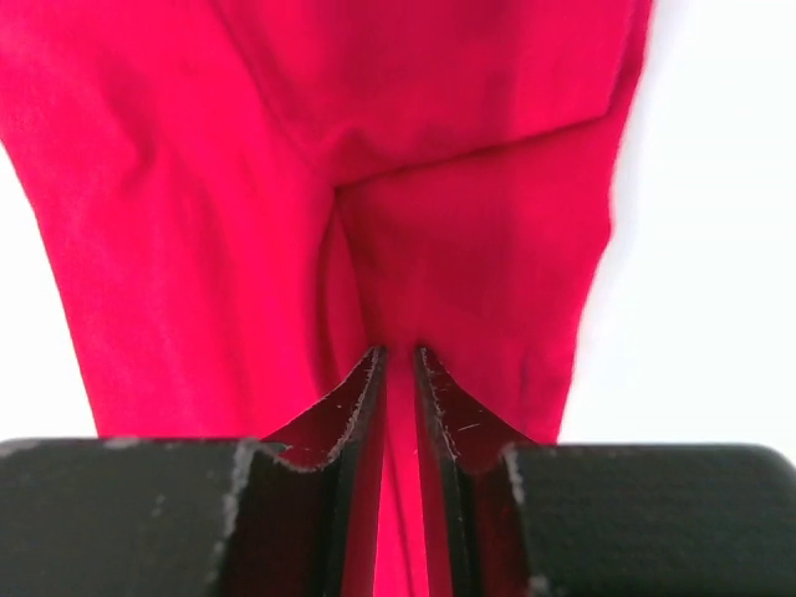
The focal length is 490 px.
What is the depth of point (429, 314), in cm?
14.3
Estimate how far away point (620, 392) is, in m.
0.144
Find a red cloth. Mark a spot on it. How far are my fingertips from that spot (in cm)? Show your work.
Where the fingertips would meet: at (399, 357), depth ~ 14.9 cm
Red cloth: at (275, 187), depth ~ 13.9 cm
Ahead = object depth - fingertip depth = 13.9 - 14.9 = -1.0 cm
Right of the fingertips ~ -3.5 cm
Down from the fingertips ~ -5.0 cm
Straight-line distance = sqrt(ahead**2 + right**2 + down**2) = sqrt((-1.0)**2 + (-3.5)**2 + (-5.0)**2) = 6.2 cm
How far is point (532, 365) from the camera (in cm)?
14.3
